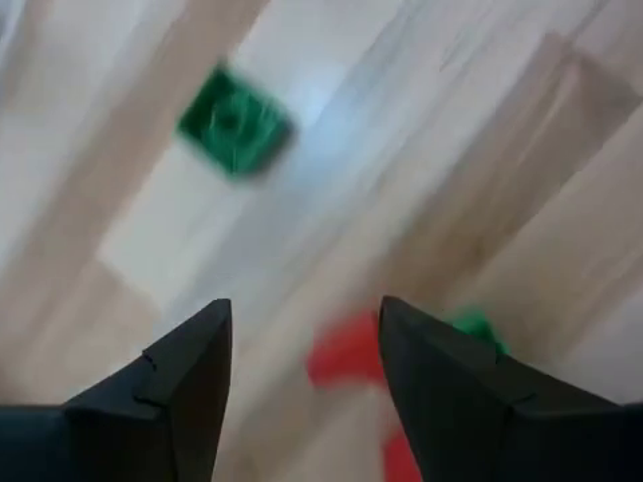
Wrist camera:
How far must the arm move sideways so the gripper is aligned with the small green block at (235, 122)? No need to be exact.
left by 2 centimeters
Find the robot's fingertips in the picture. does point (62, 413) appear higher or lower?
lower
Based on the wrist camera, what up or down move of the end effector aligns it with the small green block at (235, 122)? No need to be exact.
up by 4 centimeters
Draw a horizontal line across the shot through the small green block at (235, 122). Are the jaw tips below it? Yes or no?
yes
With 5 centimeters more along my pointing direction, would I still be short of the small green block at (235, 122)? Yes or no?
yes
